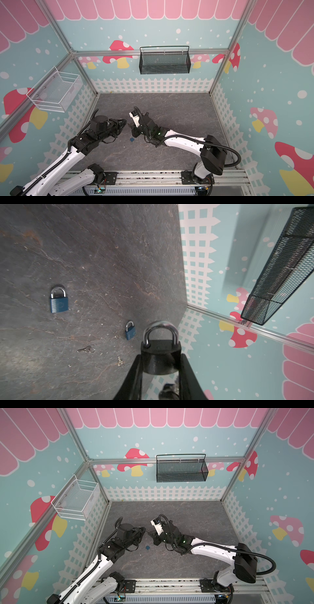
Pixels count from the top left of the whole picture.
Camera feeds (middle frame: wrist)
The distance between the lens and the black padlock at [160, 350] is 0.085 meters.
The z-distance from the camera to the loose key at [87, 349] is 0.273 meters.
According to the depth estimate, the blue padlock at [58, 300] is 0.194 meters from the camera.
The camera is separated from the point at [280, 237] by 0.277 meters.
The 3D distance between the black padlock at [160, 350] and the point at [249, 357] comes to 0.878 meters.
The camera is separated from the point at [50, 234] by 0.172 meters.
